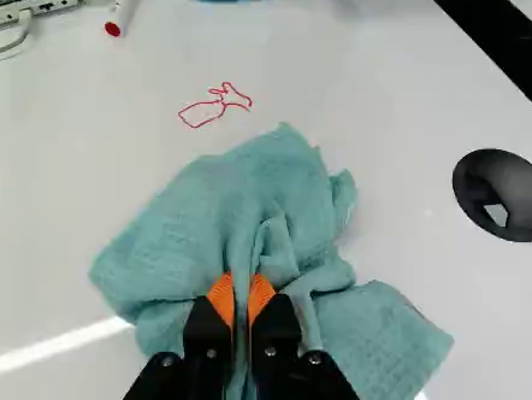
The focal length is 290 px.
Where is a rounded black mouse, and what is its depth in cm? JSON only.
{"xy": [502, 190], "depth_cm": 24.3}
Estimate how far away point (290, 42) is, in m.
0.31
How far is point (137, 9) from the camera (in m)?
0.34
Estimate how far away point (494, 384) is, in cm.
19.2
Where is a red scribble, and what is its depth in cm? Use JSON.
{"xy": [200, 112], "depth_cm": 27.8}
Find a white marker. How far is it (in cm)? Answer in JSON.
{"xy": [123, 9], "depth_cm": 31.6}
